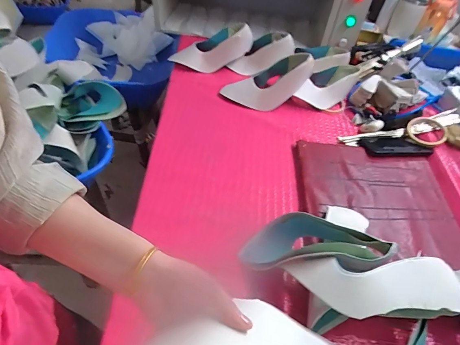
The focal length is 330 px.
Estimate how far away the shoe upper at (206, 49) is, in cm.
97.6
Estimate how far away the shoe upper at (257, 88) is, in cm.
86.3
